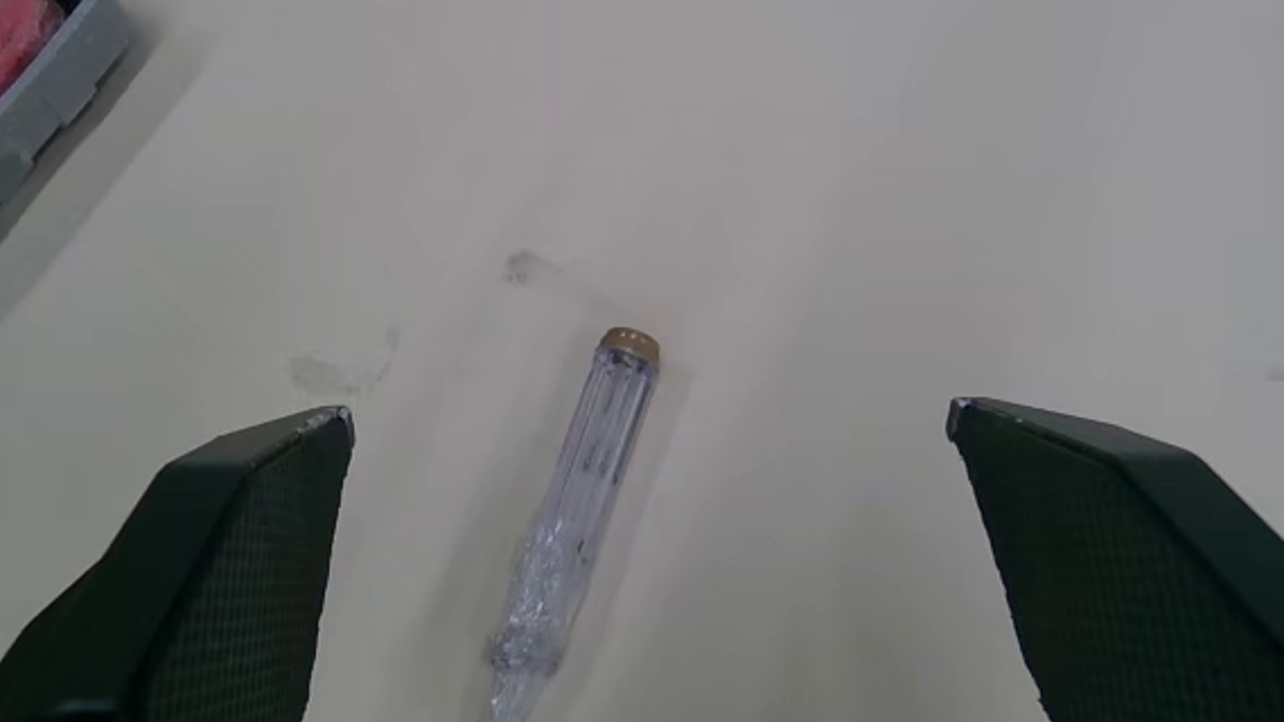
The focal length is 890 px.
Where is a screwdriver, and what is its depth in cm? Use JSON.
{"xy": [553, 569], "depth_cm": 16.5}
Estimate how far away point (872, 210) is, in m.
0.188
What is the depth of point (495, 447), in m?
0.179
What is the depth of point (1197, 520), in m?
0.066
